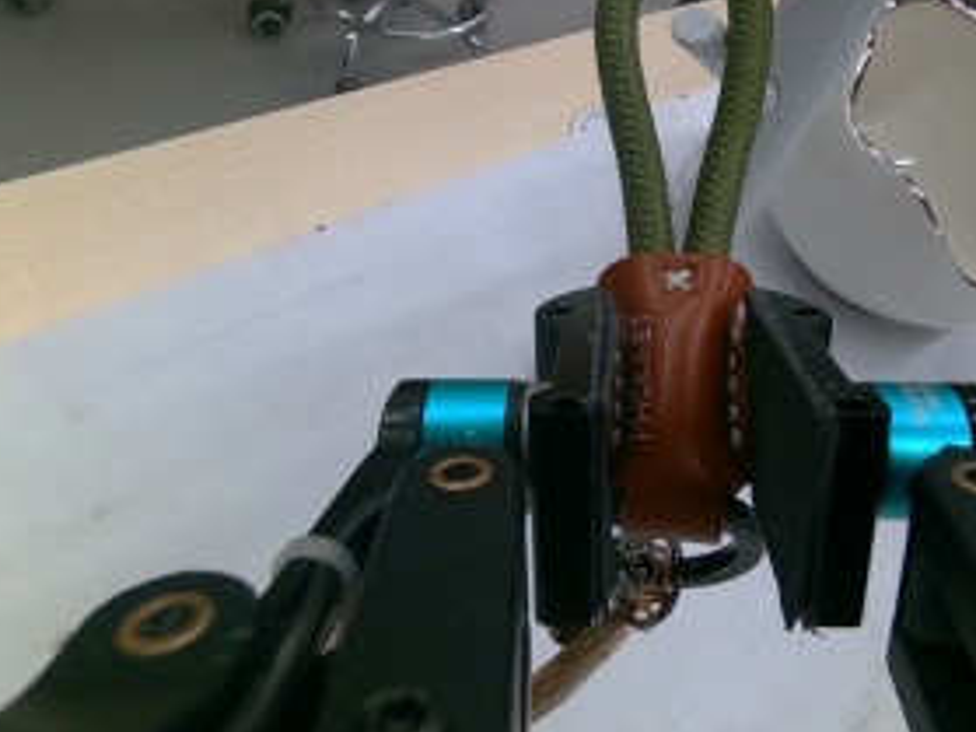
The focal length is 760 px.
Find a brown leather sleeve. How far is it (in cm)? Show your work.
Position in the image: (676, 292)
Edges: (675, 253), (675, 537)
Size in pixels = 537 - 253 = 284 px
Real size: about 3.7 cm
Depth = focal length * real size / size in pixels = 760 * 3.7 / 284 = 9.9 cm
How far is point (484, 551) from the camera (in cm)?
6.0
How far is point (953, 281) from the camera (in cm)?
25.7
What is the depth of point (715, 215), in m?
0.112
